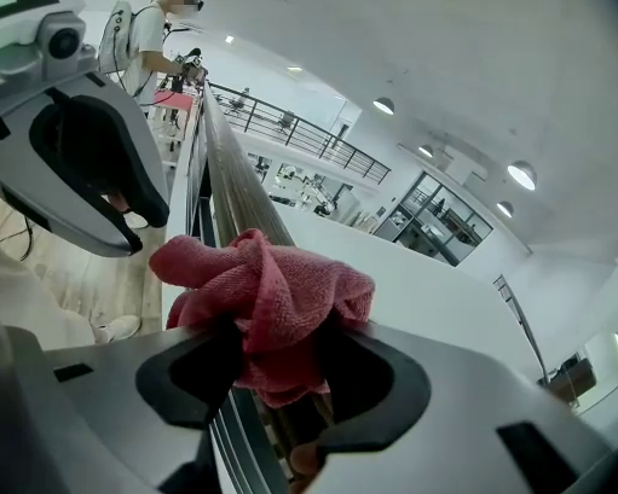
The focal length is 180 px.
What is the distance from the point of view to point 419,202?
23.529ft

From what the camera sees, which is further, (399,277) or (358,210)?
(358,210)

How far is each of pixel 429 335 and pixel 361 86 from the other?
5.730 meters

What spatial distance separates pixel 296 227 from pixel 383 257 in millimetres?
1431

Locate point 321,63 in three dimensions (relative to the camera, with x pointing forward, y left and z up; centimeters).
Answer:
(317.9, -46.5, 439.7)

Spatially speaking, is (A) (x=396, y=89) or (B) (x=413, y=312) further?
(A) (x=396, y=89)

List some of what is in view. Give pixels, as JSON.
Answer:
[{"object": "rail", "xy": [235, 181]}]

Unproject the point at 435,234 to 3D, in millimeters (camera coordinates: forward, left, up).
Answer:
(6672, -5054, 372)

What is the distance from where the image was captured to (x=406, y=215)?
7.542 meters

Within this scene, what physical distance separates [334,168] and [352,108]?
2255mm

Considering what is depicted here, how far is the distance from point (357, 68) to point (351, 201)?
19.504 ft

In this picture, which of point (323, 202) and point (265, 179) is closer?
point (265, 179)

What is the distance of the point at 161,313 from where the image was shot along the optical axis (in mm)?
858

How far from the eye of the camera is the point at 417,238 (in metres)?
7.228

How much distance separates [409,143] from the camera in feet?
21.021

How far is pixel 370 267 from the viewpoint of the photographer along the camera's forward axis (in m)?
1.832

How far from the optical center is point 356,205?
871.9cm

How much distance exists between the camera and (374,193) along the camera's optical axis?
8.072 meters
